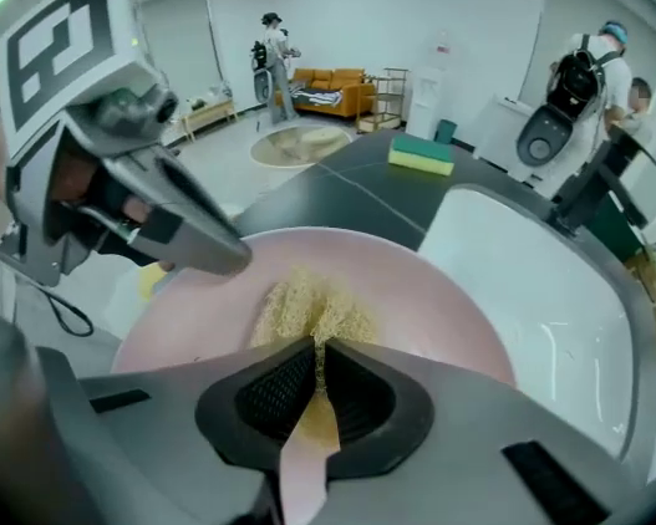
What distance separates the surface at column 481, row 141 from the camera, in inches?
Somewhere near 53.1 in.
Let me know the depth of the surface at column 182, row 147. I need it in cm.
Its depth is about 212.5 cm.
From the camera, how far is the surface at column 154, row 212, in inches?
2.6 in from the camera.
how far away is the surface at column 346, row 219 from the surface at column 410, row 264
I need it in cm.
Roughly 8.2 cm in a straight line.
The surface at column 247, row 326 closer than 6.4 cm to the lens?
No.
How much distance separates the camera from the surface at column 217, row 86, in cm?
205.4 cm.
